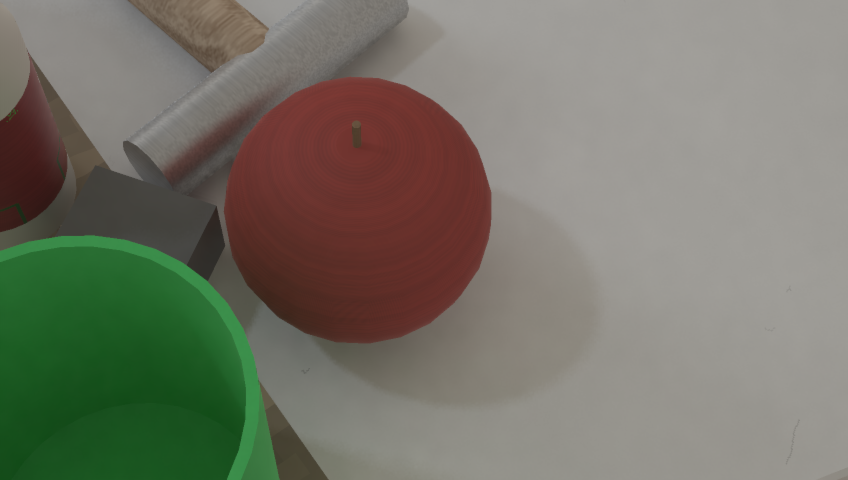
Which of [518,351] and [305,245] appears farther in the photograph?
[518,351]

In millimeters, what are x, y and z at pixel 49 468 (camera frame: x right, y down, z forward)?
(-113, 69, 403)

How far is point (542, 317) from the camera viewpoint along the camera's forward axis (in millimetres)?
437

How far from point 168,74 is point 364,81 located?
4.30 inches

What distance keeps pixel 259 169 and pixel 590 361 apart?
0.414 ft

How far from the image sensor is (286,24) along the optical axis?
1.506 ft

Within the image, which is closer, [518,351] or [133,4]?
[518,351]

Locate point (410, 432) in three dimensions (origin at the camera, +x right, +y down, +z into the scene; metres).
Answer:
(-0.004, 0.060, 0.416)

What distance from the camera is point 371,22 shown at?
46.7 centimetres

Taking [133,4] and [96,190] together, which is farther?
[133,4]

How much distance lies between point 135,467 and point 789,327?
0.214m

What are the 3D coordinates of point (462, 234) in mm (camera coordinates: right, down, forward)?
(11, -2, 386)

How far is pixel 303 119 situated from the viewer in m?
0.384

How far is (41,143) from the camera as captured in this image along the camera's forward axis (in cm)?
41.2

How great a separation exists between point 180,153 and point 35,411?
0.316ft

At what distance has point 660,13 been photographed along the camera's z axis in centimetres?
49.8

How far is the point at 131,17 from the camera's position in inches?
19.28

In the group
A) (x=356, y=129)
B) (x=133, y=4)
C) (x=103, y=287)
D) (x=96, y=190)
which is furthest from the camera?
(x=133, y=4)

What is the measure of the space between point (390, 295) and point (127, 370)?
8.1 cm

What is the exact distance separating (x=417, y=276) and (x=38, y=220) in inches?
5.35

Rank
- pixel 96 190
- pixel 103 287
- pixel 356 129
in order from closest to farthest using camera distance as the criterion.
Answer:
pixel 103 287, pixel 356 129, pixel 96 190

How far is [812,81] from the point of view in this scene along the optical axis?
19.09 inches

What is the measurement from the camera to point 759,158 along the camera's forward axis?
0.468 m
